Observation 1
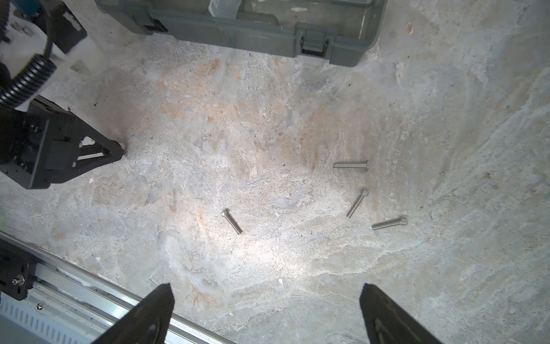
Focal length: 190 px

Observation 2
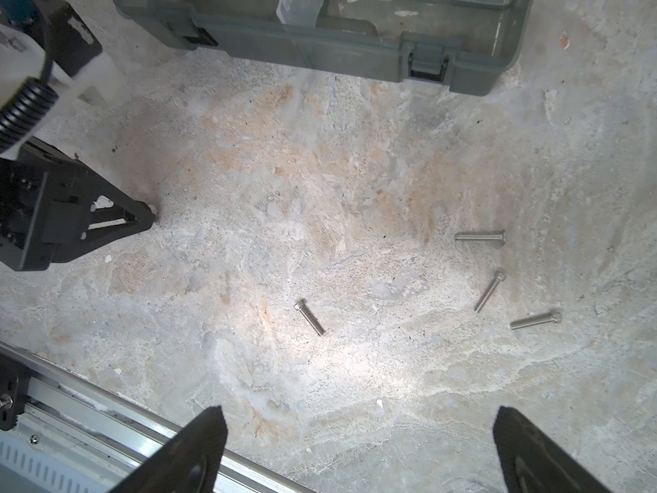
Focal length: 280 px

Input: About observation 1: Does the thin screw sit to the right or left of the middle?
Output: right
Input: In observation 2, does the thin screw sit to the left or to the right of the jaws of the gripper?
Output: right
